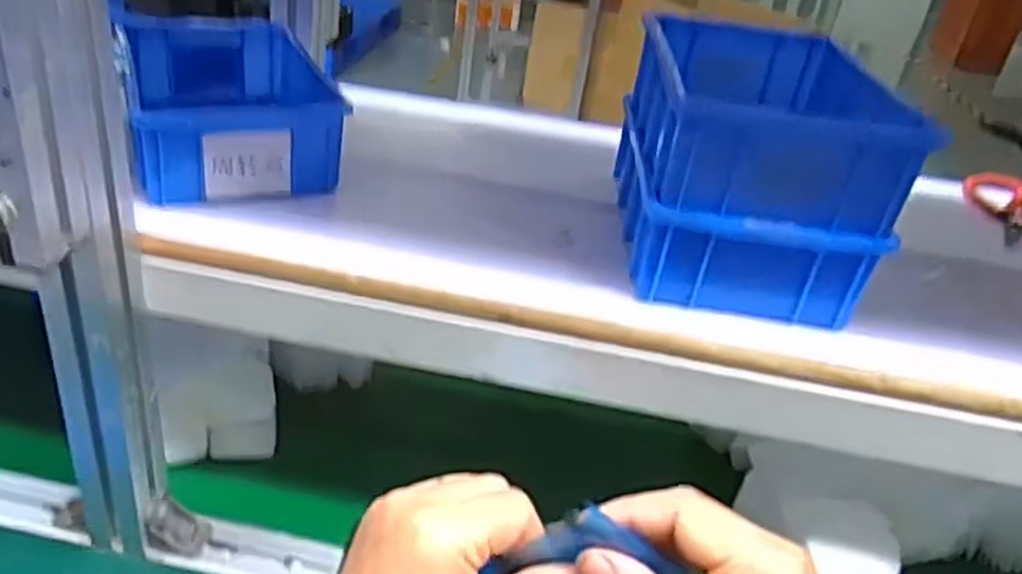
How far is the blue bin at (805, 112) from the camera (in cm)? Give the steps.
Opposite edges: (629, 100), (942, 144)
Real size ≈ 19.3 cm
Size in pixels = √((942 − 629)² + (144 − 100)²) = 316 px
Focal length ≈ 790 px
Distance = focal length × real size / size in pixels = 790 × 19.3 / 316 = 48.2 cm
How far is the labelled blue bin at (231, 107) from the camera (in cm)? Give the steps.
Opposite edges: (130, 107), (351, 107)
Real size ≈ 16.1 cm
Size in pixels = 351 − 130 = 221 px
Distance = focal length × real size / size in pixels = 790 × 16.1 / 221 = 57.6 cm
